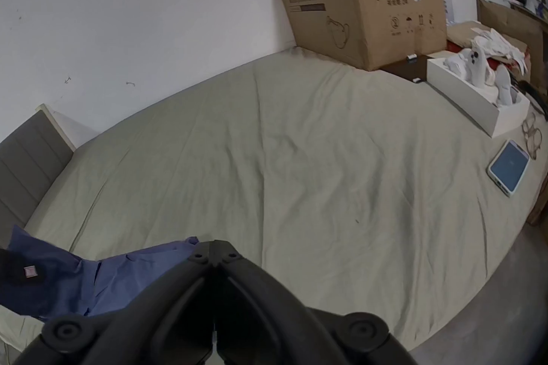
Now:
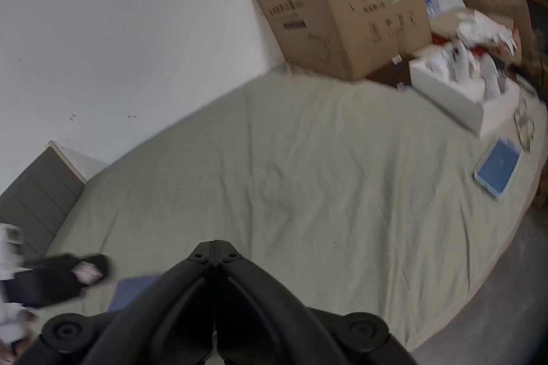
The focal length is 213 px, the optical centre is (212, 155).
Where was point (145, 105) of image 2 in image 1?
[146, 73]
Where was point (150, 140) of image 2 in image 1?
[147, 110]
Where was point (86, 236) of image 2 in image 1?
[71, 205]
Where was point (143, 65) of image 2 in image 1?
[149, 32]
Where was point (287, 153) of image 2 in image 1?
[301, 128]
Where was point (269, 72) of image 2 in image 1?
[279, 54]
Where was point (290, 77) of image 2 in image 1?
[301, 60]
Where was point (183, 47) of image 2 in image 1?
[193, 17]
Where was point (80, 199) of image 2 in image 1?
[68, 167]
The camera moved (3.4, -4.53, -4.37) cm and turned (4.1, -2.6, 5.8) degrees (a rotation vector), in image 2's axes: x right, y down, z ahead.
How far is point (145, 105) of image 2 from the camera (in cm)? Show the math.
Match in image 1: (146, 73)
Lens distortion: too large to triangulate
Estimated depth ≈ 115.5 cm
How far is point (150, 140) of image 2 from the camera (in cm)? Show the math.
Match in image 1: (147, 110)
Lens distortion: small
Without the rotation = (147, 110) rotated by (-4.1, 2.6, -5.8) degrees = (155, 132)
Parallax in y = 132 − 140 = -8 px, too small to triangulate
Estimated depth ≈ 120.8 cm
